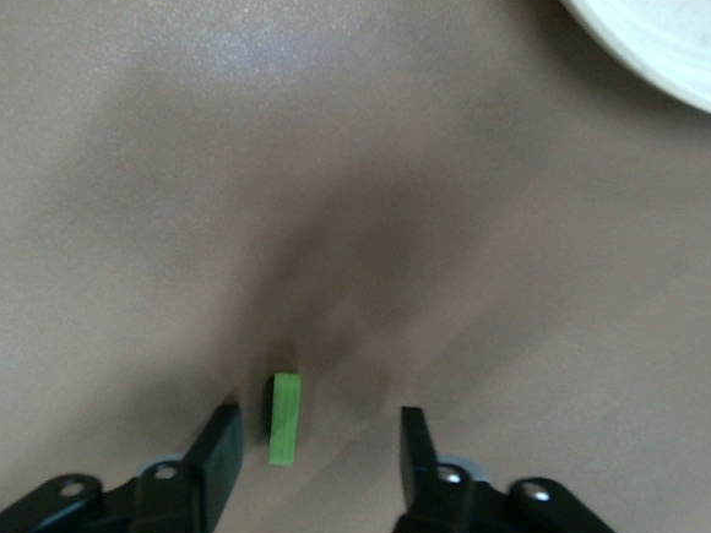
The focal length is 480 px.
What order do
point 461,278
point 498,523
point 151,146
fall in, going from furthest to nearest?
point 461,278 > point 151,146 > point 498,523

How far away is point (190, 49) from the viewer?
0.120 meters

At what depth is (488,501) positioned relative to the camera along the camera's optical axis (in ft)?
0.367

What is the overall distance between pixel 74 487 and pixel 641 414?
0.602 feet

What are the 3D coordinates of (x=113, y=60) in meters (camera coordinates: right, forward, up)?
(-0.061, 0.118, 0.052)

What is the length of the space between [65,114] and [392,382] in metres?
0.123

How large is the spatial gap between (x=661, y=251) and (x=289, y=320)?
0.404 feet

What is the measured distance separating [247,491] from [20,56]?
0.478 feet

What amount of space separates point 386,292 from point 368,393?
36 millimetres

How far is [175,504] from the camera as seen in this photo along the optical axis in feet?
0.337

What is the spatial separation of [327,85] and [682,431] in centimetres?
18.2

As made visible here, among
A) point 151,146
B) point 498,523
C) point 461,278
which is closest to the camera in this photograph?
point 498,523

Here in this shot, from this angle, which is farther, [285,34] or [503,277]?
[503,277]

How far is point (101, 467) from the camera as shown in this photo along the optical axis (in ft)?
0.503

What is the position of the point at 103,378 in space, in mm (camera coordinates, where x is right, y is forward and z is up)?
(-77, 144, -34)

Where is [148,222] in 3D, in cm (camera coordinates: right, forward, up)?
(-5.8, 13.1, 1.2)

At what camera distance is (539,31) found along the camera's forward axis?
0.128m

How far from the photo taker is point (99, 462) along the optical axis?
0.153 metres

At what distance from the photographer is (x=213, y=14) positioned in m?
0.118

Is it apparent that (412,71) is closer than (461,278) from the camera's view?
Yes

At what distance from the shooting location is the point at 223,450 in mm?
139

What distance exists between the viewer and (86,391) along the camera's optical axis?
0.474 feet

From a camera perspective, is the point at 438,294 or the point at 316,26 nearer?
the point at 316,26
